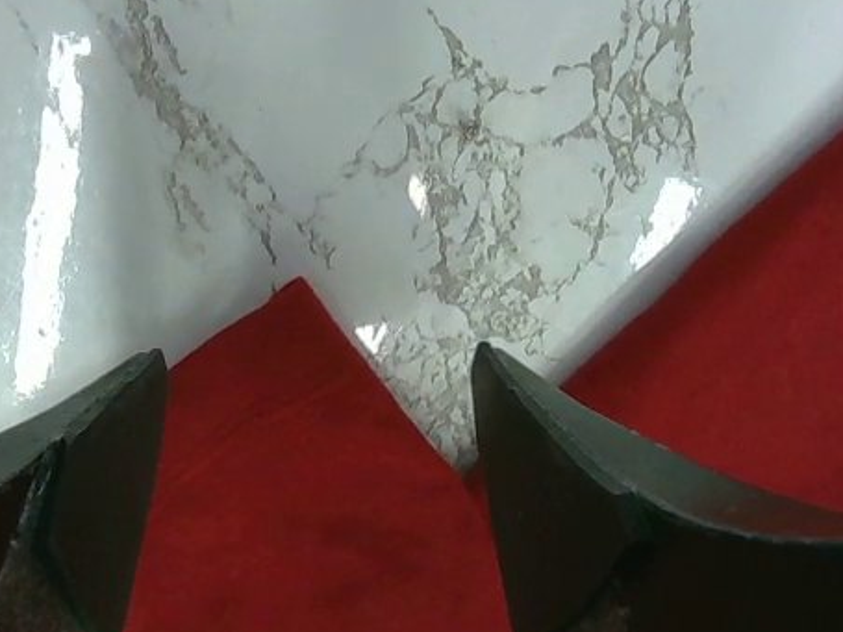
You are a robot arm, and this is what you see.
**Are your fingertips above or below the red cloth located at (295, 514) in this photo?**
above

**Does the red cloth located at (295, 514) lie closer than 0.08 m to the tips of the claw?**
yes

